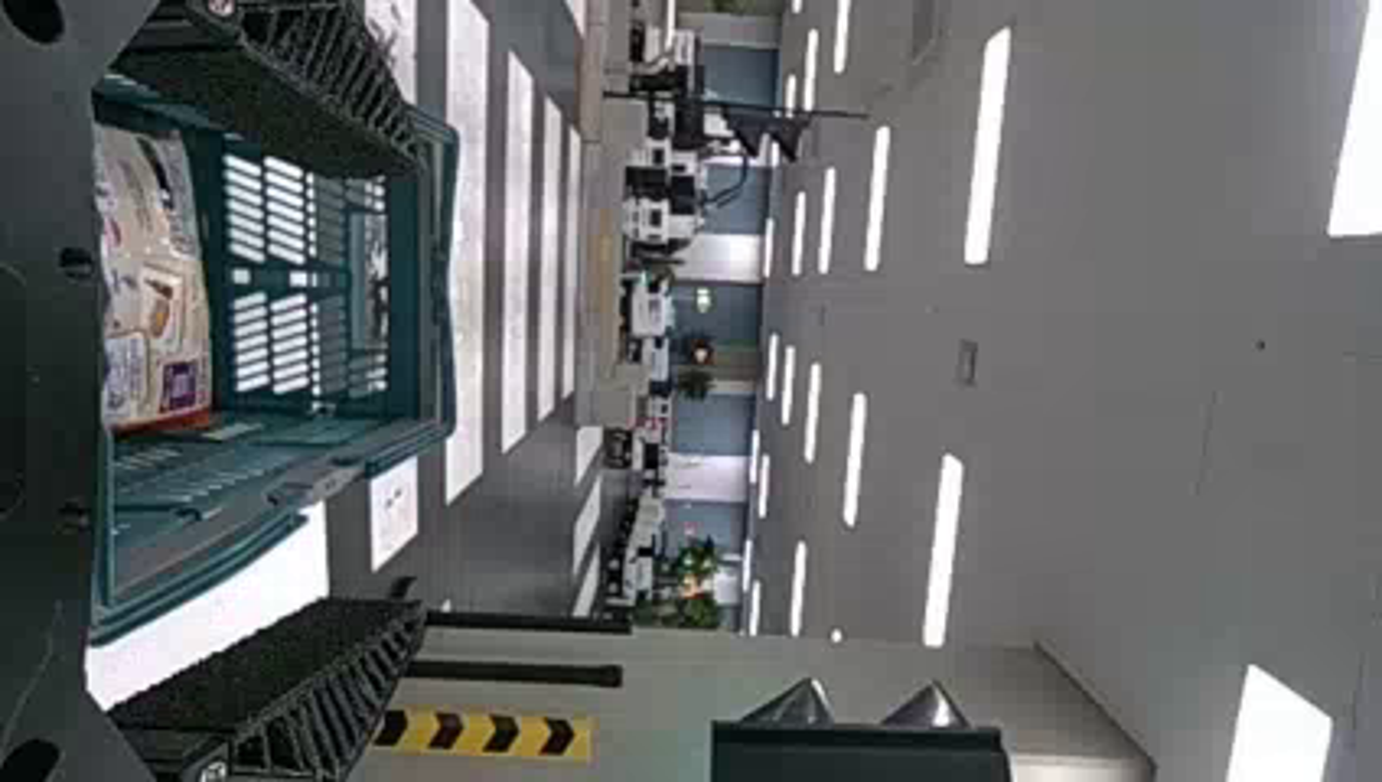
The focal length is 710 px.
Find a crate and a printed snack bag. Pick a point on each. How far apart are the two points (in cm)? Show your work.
Crate: pixel (334, 399), depth ≈ 47.1 cm
Printed snack bag: pixel (145, 203), depth ≈ 34.7 cm
Offset in the image plane ≈ 10.4 cm
Depth offset = 47.1 - 34.7 = 12.4 cm
Total distance = √(offset in the image plane² + depth offset²) = √(10.4² + 12.4²) = 16.2 cm
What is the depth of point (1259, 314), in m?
2.020
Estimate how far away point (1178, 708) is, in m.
2.261
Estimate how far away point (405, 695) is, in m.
2.529
